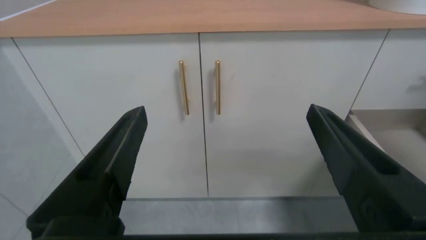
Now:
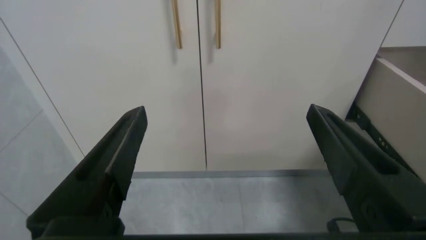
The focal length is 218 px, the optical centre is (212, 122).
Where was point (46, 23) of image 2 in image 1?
[79, 95]
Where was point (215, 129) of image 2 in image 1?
[216, 166]
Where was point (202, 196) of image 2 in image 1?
[203, 217]
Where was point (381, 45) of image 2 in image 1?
[352, 108]
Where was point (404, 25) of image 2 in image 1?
[369, 94]
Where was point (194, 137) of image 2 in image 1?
[198, 172]
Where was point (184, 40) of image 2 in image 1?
[190, 106]
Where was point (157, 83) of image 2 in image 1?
[167, 135]
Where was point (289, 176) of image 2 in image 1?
[282, 199]
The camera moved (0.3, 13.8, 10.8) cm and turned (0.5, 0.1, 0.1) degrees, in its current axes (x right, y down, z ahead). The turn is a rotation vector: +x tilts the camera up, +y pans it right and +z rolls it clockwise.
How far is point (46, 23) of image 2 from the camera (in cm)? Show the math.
In image 1: (79, 95)
Lens distortion: small
Corrected for the turn = (79, 95) rotated by (-0.5, -0.1, -0.1) degrees = (79, 97)
Shift in y = 97 - 23 = 74 px
Pixels from centre = 97 - 122 = -25 px
Depth = (focal length * move down - pixels from centre * move ahead) / shift = (218 * 13.8 - (-25) * 10.8) / 74 = (3008.4 - (-270)) / 74 = 3278.4 / 74 = 44.3 cm
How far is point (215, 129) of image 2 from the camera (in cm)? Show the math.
In image 1: (216, 166)
Lens distortion: small
Corrected for the turn = (216, 166) rotated by (-0.5, -0.1, -0.1) degrees = (216, 168)
Shift in y = 168 - 129 = 39 px
Pixels from centre = 168 - 122 = 46 px
Depth = (focal length * move down - pixels from centre * move ahead) / shift = (218 * 13.8 - 46 * 10.8) / 39 = (3008.4 - 496.8) / 39 = 2511.6 / 39 = 64.4 cm
